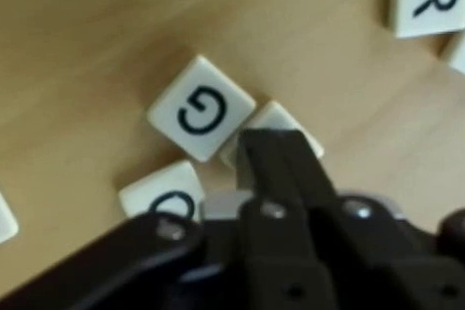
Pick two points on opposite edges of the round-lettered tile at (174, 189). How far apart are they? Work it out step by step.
Real size ≈ 1.8 cm
Edges: (125, 186), (204, 191)
Size in pixels = √((204 − 125)² + (191 − 186)²) = 79 px
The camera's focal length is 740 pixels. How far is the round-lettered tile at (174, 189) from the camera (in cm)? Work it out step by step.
Distance = focal length × real size ÷ size in pixels = 740 × 1.8 ÷ 79 = 16.9 cm
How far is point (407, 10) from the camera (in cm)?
16.6
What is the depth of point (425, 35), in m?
0.175
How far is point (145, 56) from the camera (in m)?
0.161
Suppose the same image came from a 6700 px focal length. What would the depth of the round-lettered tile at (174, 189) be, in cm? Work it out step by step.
Distance = focal length × real size ÷ size in pixels = 6700 × 1.8 ÷ 79 = 152.7 cm
